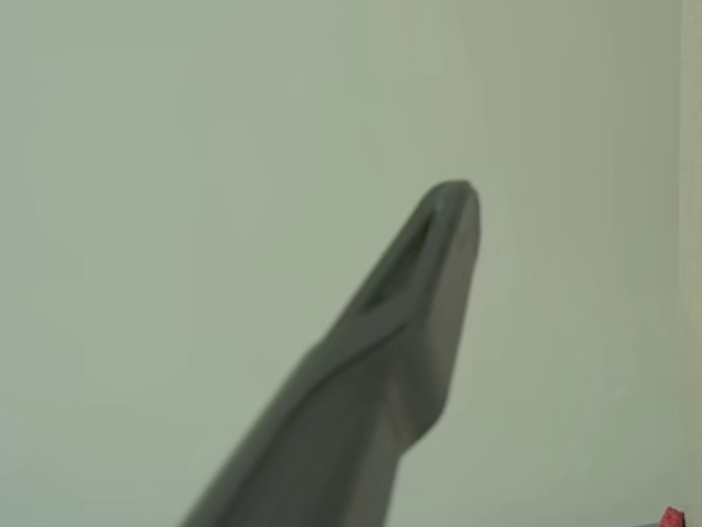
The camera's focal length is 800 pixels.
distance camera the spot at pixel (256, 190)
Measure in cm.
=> 92
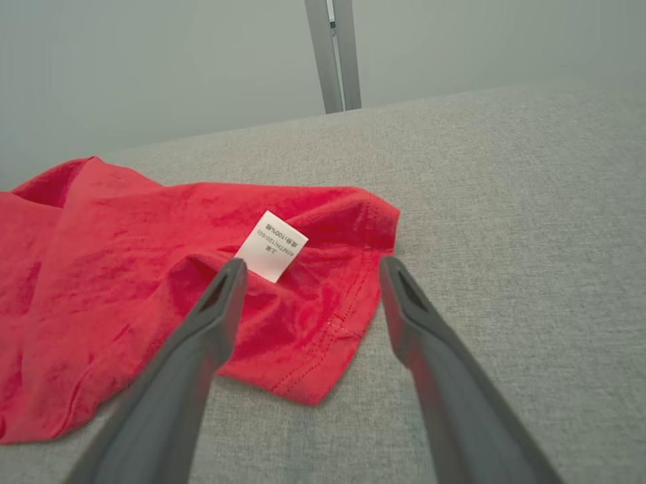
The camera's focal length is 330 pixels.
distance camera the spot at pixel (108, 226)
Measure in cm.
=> 20
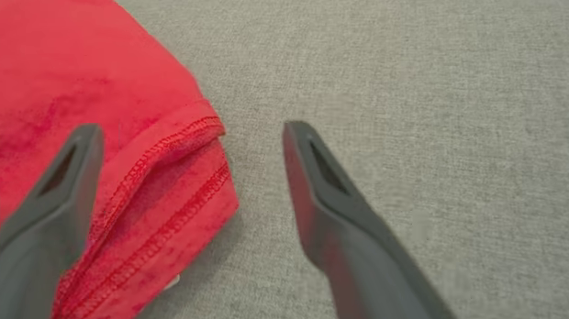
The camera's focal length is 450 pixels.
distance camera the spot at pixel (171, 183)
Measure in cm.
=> 19
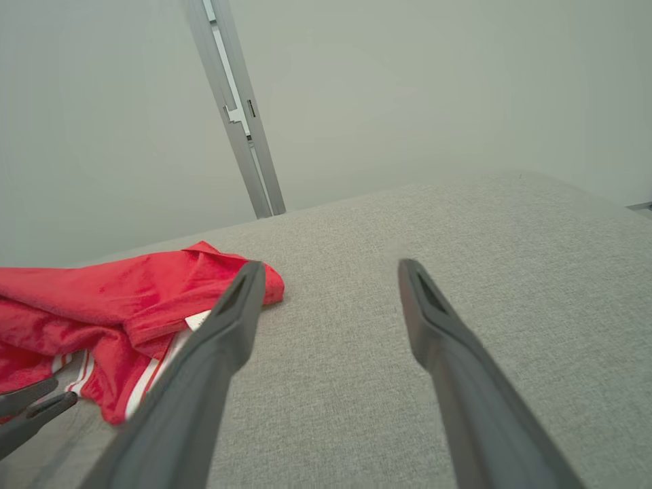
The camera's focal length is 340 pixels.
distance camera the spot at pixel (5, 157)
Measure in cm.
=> 67
